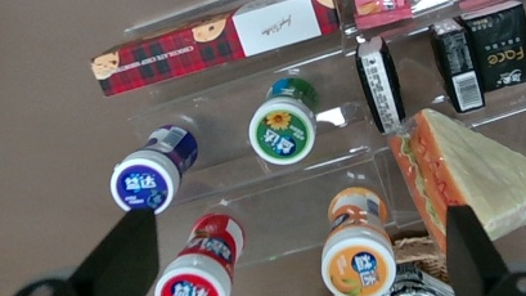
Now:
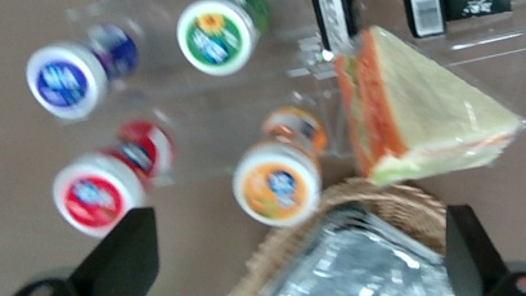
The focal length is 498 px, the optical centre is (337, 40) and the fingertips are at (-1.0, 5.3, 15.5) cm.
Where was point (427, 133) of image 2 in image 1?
[493, 205]
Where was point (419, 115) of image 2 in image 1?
[482, 189]
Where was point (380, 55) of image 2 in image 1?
[436, 137]
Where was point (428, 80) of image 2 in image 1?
[480, 153]
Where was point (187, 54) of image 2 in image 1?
[258, 151]
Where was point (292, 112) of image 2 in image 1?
[356, 192]
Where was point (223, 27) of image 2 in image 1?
[290, 123]
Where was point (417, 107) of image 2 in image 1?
[478, 181]
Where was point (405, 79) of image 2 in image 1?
[462, 155]
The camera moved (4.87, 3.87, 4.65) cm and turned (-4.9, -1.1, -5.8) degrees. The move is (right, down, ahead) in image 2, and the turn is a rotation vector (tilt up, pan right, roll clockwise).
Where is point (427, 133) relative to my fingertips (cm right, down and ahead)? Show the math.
Same point in image 1: (493, 205)
Lens distortion: small
Without the rotation = (493, 205) rotated by (4.9, 1.1, 5.8) degrees = (484, 175)
Parallax in x = 484 − 427 = 57 px
Pixels from centre = 484 − 337 = 147 px
Depth = (focal length × move right − pixels from centre × move ahead) / parallax = (498 × 4.87 − 147 × 4.65) / 57 = (2425.26 − 683.55) / 57 = 1741.71 / 57 = 30.6 cm
Right of the camera = (x − centre x) × depth / focal length = (427 − 337) × 30.6 / 498 = 5.5 cm
Down from the camera = (y − centre y) × depth / focal length = (133 − 40) × 30.6 / 498 = 5.7 cm
From the fingertips = (right, down, depth) − fingertips = (5.5, 5.7, 30.6) − (-1.0, 5.3, 15.5) = (6.5, 0.4, 15.1) cm
Is that point where the fingertips would close? no
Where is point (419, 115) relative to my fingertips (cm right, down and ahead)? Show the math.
Same point in image 1: (482, 189)
Lens distortion: small
Without the rotation = (482, 189) rotated by (4.9, 1.1, 5.8) degrees = (476, 158)
Parallax in x = 476 − 419 = 57 px
Pixels from centre = 476 − 337 = 139 px
Depth = (focal length × move right − pixels from centre × move ahead) / parallax = (498 × 4.87 − 139 × 4.65) / 57 = (2425.26 − 646.35) / 57 = 1778.91 / 57 = 31.2 cm
Right of the camera = (x − centre x) × depth / focal length = (419 − 337) × 31.2 / 498 = 5.1 cm
Down from the camera = (y − centre y) × depth / focal length = (115 − 40) × 31.2 / 498 = 4.7 cm
From the fingertips = (right, down, depth) − fingertips = (5.1, 4.7, 31.2) − (-1.0, 5.3, 15.5) = (6.1, -0.6, 15.7) cm
Is that point where the fingertips would close? no
